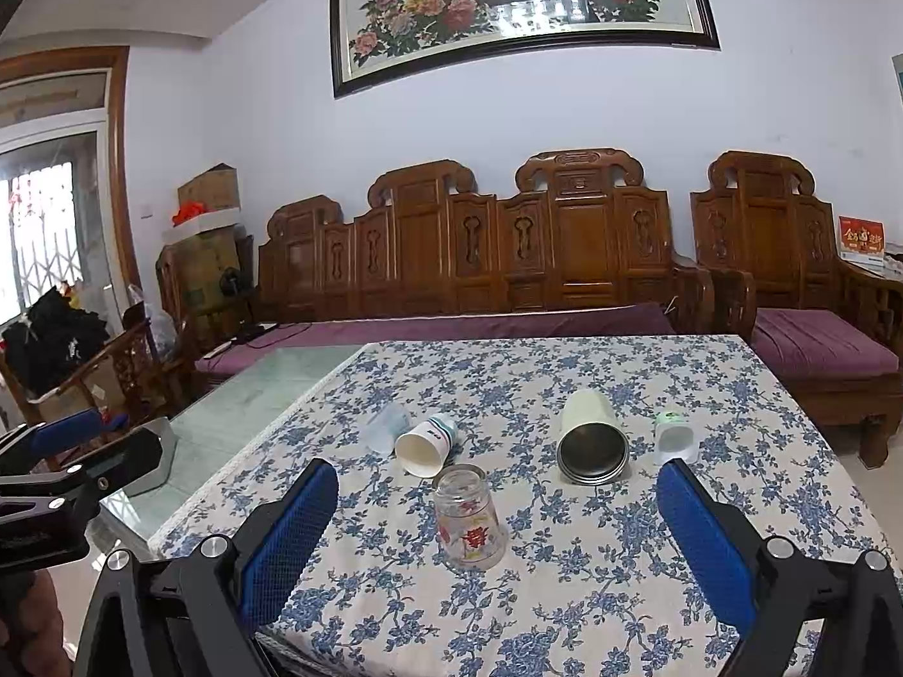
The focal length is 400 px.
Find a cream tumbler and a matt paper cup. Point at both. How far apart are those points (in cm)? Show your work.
Cream tumbler: at (591, 438), depth ≈ 48.9 cm
Matt paper cup: at (426, 445), depth ≈ 50.5 cm
Difference across the image ≈ 21.3 cm
Depth difference = 50.5 − 48.9 = 1.6 cm
Total distance = √(difference across the image² + depth difference²) = √(21.3² + 1.6²) = 21.4 cm
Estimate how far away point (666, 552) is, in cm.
34.9
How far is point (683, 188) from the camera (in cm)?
138.1
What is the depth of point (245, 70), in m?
1.581
